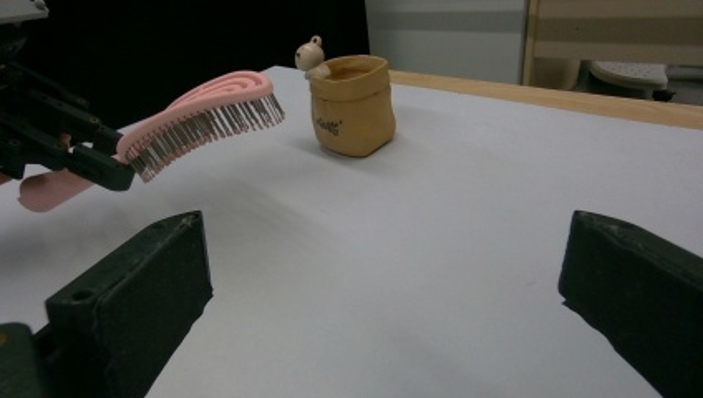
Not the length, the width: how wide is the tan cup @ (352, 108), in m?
I'd estimate 0.073 meters.
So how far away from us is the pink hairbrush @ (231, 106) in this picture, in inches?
9.0 inches from the camera.
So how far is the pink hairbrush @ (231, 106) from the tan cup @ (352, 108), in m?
Somewhere around 0.118 meters.
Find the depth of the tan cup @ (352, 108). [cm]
The tan cup @ (352, 108) sits about 31.6 centimeters away.
